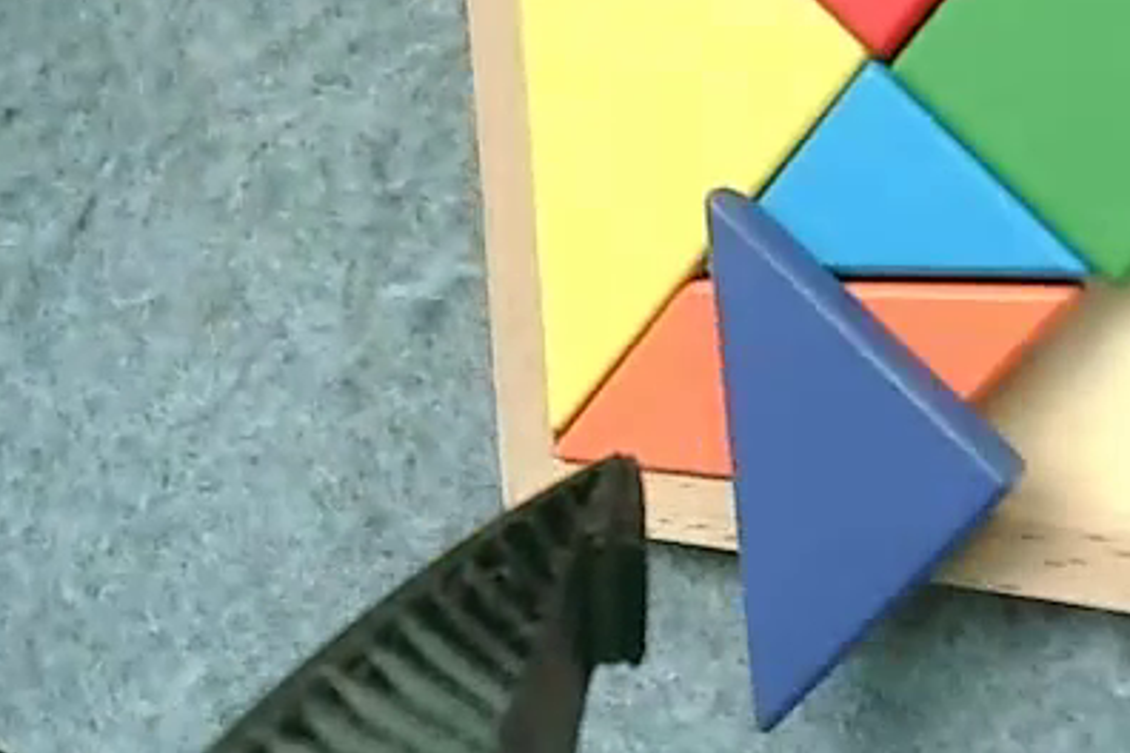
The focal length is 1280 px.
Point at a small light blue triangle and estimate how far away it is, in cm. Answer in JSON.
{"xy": [908, 201], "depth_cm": 14.6}
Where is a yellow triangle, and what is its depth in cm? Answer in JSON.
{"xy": [632, 95], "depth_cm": 16.2}
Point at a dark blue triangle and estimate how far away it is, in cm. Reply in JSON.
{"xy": [831, 457], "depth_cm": 14.4}
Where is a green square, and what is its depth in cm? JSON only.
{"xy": [1128, 41], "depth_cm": 13.2}
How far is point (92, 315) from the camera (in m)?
0.24
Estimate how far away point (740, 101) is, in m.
0.15
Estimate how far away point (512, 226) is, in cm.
17.5
